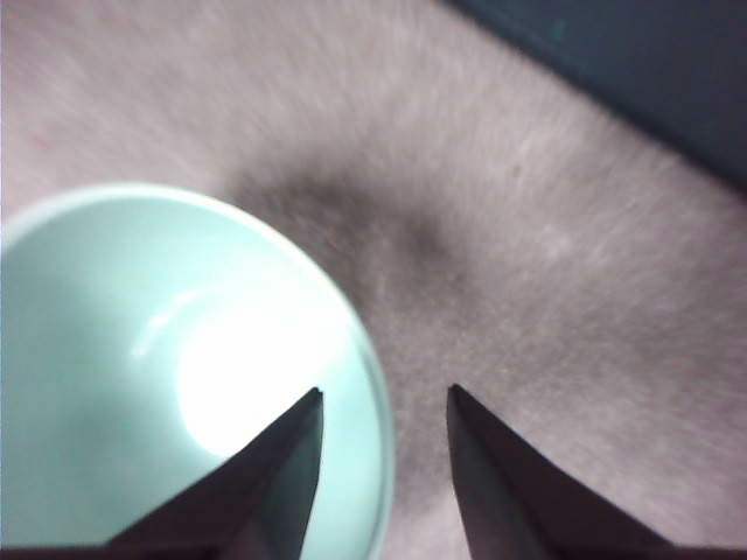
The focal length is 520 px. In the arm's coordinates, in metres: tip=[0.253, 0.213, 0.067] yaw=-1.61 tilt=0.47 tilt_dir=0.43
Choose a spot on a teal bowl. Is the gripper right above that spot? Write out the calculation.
Teal bowl: at (141, 373)
Going straight down, the gripper lands at: (390, 401)
Error right in the image ≈ -0.084 m
Error up in the image ≈ 0.001 m
Image right, in the arm's axes = (cos(yaw), sin(yaw)) = (cos(-1.61), sin(-1.61)) = (-0.039, -0.999)
Image up, in the arm's axes = (-sin(yaw), cos(yaw)) = (0.999, -0.039)
Move = error right · image right + error up · image up = -0.084 · (-0.039, -0.999) + 0.001 · (0.999, -0.039) = (0.004, 0.084) m
Goal = tip + move = (0.253, 0.213) + (0.004, 0.084) = (0.257, 0.297) m
Distance to move = √(0.004² + 0.084²) = 0.084 m
Lined up (within 0.02 m)? 0.084 ≥ 0.02, so no
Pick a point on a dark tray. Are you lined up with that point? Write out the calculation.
Dark tray: at (654, 70)
Going straight down, the gripper lands at: (390, 401)
Error right in the image ≈ 0.067 m
Error up in the image ≈ 0.090 m
Image right, in the arm's axes = (cos(yaw), sin(yaw)) = (cos(-1.61), sin(-1.61)) = (-0.039, -0.999)
Image up, in the arm's axes = (-sin(yaw), cos(yaw)) = (0.999, -0.039)
Move = error right · image right + error up · image up = 0.067 · (-0.039, -0.999) + 0.090 · (0.999, -0.039) = (0.087, -0.070) m
Goal = tip + move = (0.253, 0.213) + (0.087, -0.070) = (0.340, 0.143) m
Distance to move = √(0.087² + (-0.070)²) = 0.112 m
Lined up (within 0.02 m)? 0.112 ≥ 0.02, so no
